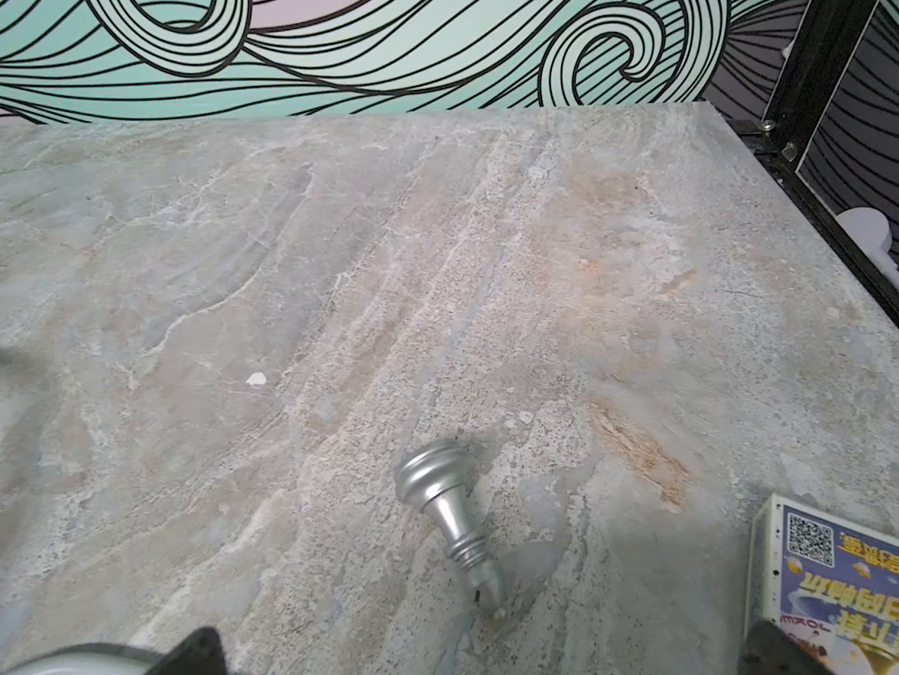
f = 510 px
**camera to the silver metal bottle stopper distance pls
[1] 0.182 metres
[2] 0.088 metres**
[1] 0.182 metres

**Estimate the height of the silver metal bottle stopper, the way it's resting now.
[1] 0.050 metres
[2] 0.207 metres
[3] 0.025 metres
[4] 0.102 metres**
[3] 0.025 metres

